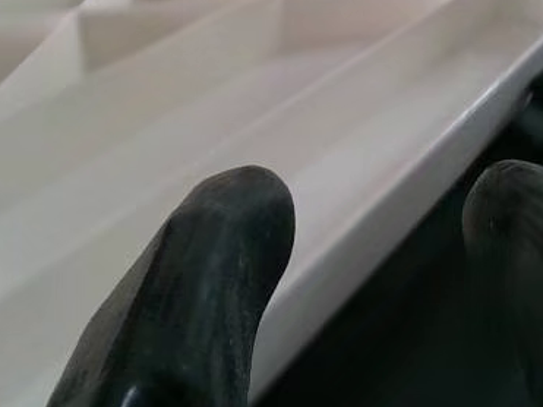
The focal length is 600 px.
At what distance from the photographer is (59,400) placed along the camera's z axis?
0.063 meters

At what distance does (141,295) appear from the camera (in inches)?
2.61

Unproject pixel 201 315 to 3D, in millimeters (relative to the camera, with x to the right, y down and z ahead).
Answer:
(-7, 11, 64)

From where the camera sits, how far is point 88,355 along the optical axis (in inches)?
2.53

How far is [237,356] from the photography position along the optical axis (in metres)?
0.070

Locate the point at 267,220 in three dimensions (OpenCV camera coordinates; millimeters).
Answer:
(0, 2, 86)

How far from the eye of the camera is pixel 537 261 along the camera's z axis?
0.071m

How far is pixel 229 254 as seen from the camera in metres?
0.072

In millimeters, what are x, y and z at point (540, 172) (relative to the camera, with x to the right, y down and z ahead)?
(40, -5, 85)

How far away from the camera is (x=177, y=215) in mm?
79

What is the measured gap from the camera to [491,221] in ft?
0.279

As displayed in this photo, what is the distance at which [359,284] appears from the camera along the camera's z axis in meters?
0.173
